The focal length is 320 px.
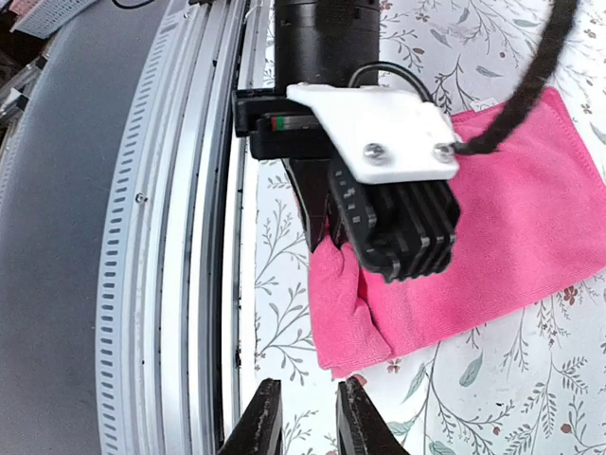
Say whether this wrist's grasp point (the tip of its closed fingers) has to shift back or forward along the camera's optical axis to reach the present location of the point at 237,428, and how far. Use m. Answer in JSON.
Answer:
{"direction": "back", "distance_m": 0.028}

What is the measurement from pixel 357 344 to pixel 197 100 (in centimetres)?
28.0

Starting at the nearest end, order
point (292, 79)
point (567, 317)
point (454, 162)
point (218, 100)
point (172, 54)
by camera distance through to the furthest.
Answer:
point (454, 162), point (292, 79), point (567, 317), point (218, 100), point (172, 54)

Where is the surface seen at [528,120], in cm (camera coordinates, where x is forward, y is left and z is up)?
(20.2, -17.6, 8.2)

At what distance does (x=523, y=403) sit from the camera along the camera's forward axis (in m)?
0.17

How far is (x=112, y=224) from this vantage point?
292mm

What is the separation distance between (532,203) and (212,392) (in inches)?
11.52

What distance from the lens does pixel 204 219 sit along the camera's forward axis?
0.27m

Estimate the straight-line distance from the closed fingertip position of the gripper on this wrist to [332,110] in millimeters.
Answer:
93

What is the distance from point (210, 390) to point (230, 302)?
79 millimetres

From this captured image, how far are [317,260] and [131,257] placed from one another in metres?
0.19

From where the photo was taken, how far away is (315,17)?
12.7 centimetres

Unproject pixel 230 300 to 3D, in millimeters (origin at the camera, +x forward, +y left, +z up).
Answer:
(260, 62, -63)

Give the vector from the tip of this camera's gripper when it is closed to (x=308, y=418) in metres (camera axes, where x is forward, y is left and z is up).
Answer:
(0.108, -0.001, -0.085)

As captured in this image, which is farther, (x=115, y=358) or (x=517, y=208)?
(x=115, y=358)

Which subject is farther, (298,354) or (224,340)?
(224,340)

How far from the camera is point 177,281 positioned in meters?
0.26

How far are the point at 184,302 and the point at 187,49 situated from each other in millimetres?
299

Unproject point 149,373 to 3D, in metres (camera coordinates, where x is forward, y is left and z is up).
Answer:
(0.239, 0.136, -0.129)

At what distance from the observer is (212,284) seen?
0.27 m

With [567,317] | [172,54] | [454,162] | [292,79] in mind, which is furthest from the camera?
[172,54]

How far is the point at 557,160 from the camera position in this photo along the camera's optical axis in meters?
0.19

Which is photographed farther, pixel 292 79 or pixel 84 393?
pixel 84 393

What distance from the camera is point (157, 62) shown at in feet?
1.15

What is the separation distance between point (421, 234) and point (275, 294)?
166mm

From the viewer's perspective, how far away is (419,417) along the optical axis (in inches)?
7.22

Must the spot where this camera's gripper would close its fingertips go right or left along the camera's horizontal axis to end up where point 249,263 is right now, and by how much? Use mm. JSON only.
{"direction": "left", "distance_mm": 45}
